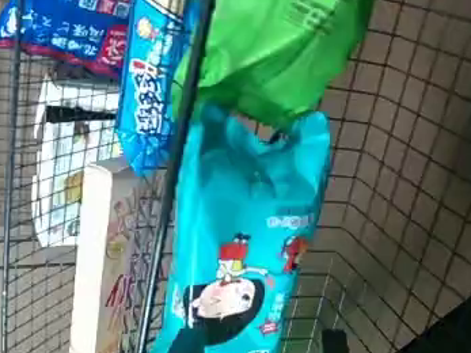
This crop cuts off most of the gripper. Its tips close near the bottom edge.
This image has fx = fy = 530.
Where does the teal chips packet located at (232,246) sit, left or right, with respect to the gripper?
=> Left.
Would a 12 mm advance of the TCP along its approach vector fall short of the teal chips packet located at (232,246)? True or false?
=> True.
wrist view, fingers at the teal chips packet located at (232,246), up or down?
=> Up.
